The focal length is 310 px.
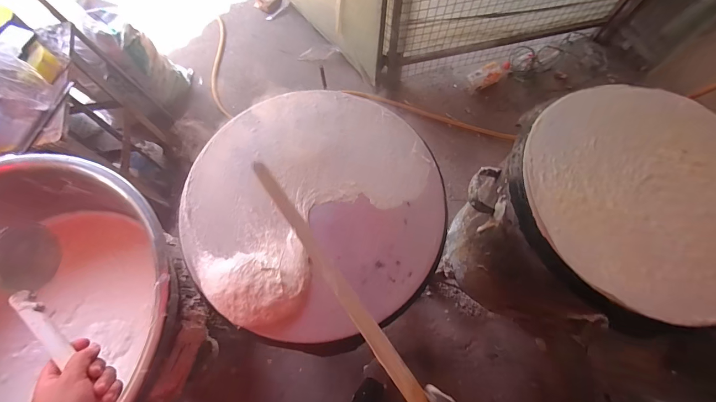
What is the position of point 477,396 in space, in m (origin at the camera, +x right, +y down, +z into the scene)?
(0.443, 0.729, 1.168)

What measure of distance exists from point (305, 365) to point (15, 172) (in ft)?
3.161

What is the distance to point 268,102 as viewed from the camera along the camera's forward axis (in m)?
0.513

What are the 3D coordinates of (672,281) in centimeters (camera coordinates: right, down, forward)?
(44.5, 11.5, 44.5)

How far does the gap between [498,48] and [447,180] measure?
0.796 metres

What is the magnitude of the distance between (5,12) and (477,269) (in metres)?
1.392

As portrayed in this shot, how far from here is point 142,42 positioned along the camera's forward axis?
1207 millimetres

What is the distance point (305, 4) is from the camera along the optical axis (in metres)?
1.764

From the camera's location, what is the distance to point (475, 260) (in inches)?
30.39

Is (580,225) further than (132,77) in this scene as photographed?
No

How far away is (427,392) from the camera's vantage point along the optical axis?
342mm

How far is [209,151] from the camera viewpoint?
48.8cm

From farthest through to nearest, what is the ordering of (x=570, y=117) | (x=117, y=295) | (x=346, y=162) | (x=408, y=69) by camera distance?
(x=408, y=69) → (x=117, y=295) → (x=570, y=117) → (x=346, y=162)

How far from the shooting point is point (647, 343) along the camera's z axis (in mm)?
719

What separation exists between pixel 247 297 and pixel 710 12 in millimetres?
2154

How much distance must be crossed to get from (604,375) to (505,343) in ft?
1.240

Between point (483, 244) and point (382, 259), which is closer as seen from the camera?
point (382, 259)

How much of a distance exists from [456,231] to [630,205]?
0.450 m

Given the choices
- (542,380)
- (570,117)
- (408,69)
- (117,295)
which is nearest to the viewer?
(570,117)

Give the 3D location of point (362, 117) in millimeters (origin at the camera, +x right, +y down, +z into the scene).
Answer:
(7, -139, 520)

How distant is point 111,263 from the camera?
0.684m

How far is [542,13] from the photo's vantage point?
1.555m
